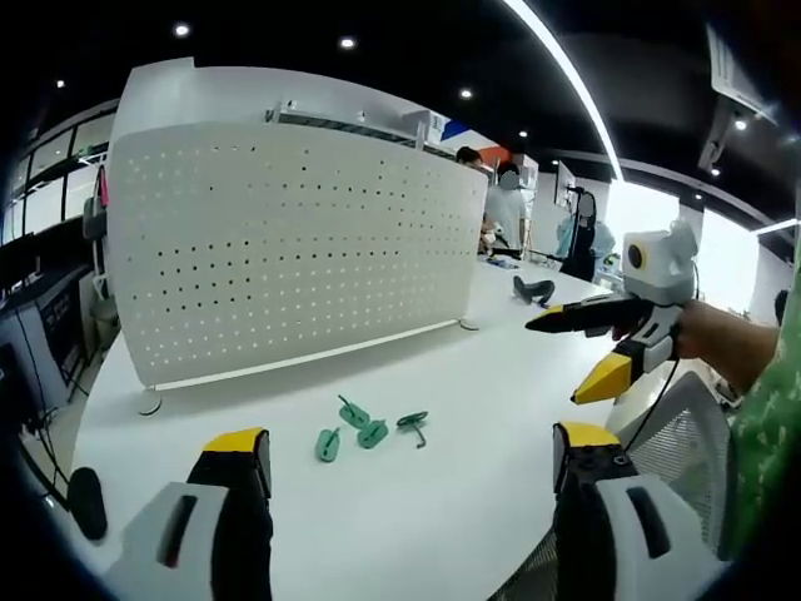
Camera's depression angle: 20°
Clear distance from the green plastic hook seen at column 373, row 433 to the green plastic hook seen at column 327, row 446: 24 mm
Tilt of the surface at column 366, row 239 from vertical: 0°
